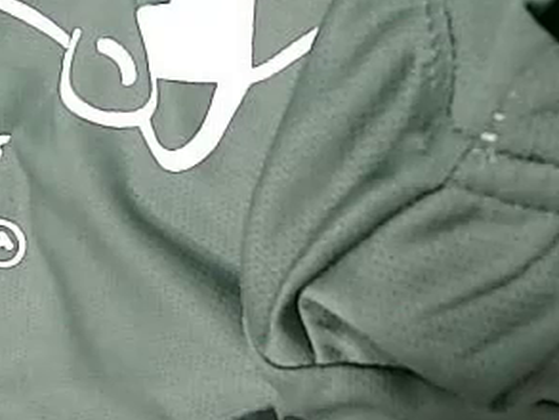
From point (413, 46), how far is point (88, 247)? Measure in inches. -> 3.3 inches.
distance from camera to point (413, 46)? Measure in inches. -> 5.3 inches.
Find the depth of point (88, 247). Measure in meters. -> 0.183 meters.
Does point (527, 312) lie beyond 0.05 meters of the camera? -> Yes.
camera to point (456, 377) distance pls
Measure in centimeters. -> 12.0 centimeters.
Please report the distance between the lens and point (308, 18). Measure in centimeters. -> 15.8 centimeters.
